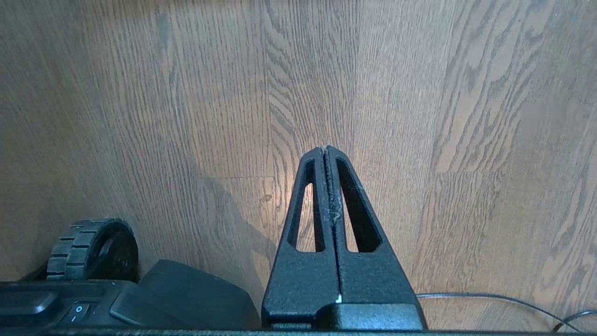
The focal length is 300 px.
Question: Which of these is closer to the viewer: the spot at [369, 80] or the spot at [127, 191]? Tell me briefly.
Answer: The spot at [369, 80] is nearer.

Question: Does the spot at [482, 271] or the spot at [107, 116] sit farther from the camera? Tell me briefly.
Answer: The spot at [482, 271] is further away.

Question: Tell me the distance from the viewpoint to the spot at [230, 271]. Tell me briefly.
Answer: Around 56.8 cm.

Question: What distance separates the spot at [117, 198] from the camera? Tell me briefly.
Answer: I'd estimate 50.8 cm.

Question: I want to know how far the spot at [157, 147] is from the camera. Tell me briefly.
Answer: Close to 47.0 cm.

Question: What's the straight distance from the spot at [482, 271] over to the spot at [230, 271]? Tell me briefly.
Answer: Estimated: 47.5 cm.

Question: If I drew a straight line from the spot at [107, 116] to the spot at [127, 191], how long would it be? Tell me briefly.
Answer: That's roughly 12.8 cm.

